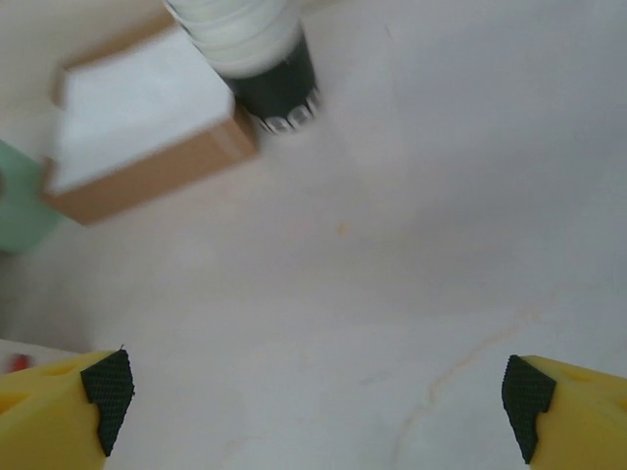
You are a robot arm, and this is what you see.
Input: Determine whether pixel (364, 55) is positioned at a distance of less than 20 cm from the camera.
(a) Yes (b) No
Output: b
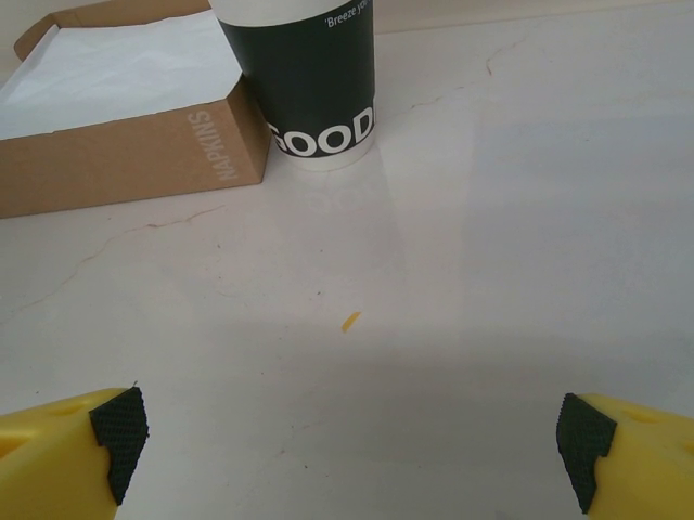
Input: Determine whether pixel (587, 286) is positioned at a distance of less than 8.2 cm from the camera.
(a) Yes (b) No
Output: b
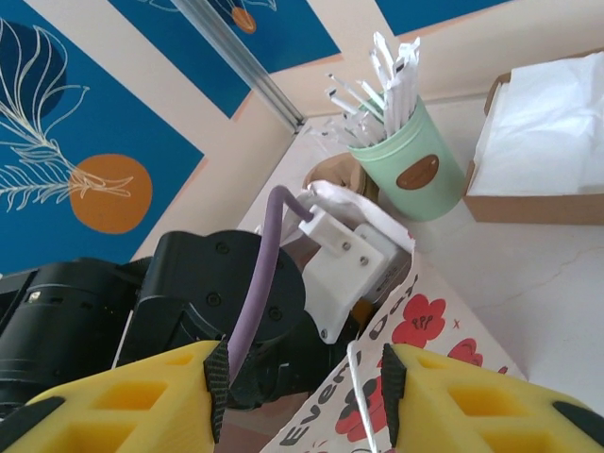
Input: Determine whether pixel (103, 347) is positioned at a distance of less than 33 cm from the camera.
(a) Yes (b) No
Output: a
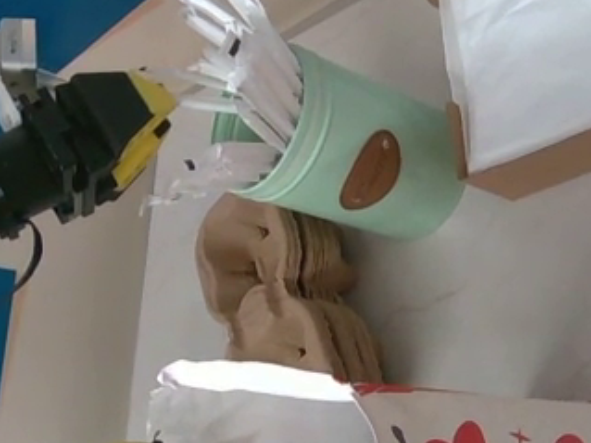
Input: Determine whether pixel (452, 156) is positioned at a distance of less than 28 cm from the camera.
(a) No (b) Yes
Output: a
